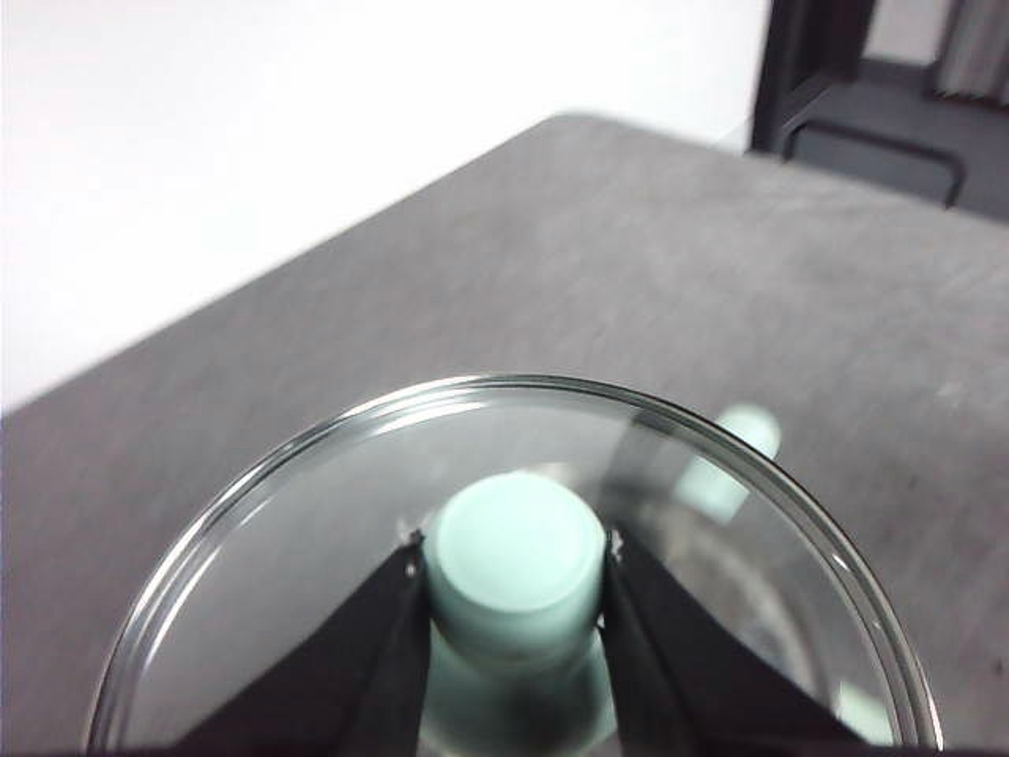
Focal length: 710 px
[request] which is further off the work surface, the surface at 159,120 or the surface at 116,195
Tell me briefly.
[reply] The one that's higher is the surface at 159,120.
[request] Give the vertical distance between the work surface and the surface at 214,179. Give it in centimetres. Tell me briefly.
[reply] Measured up from the work surface, the surface at 214,179 is at 9.8cm.
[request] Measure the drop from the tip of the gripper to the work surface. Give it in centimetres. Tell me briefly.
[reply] The fingertips are 26.1cm off the work surface.
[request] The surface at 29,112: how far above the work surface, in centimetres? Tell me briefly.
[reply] Measured up from the work surface, the surface at 29,112 is at 18.8cm.
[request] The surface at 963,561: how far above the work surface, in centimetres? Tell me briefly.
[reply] The surface at 963,561 is 0.0cm above the work surface.
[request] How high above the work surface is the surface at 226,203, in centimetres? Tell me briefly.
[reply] Measured up from the work surface, the surface at 226,203 is at 7.5cm.
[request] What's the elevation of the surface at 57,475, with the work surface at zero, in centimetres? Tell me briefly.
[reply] Relative to the work surface, the height of the surface at 57,475 is 0.0cm.
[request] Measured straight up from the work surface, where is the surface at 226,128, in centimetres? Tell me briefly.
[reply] The surface at 226,128 is 13.2cm above the work surface.
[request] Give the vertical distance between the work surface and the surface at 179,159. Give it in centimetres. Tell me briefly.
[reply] Measured up from the work surface, the surface at 179,159 is at 12.3cm.
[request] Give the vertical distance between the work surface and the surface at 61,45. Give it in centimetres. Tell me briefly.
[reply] The surface at 61,45 is 22.0cm above the work surface.
